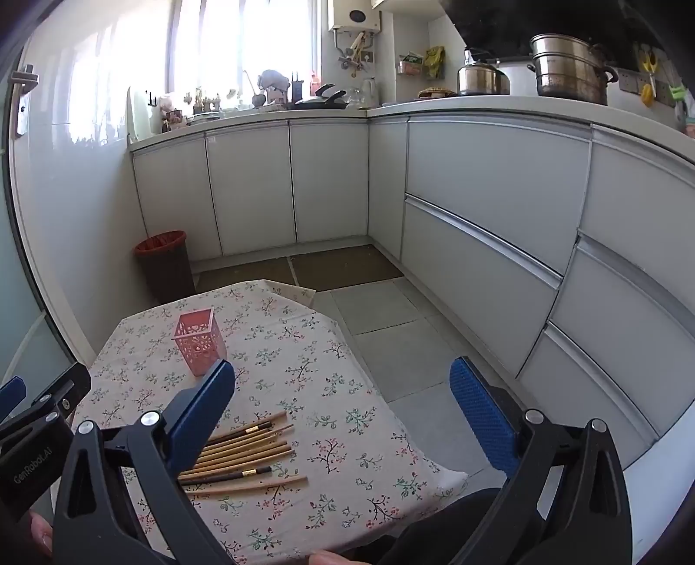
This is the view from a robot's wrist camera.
Between the spot at x=560, y=312 and the spot at x=278, y=429, which is further from where the shot was taken? -> the spot at x=560, y=312
Which object, the spot at x=309, y=243 or the spot at x=402, y=410, has more distance to the camera? -> the spot at x=309, y=243
Let me know the depth of the spot at x=488, y=329. No need to be exact. -> 703mm
Tell me the distance from the viewpoint to the spot at x=263, y=94. No need to be exact. -> 1383mm
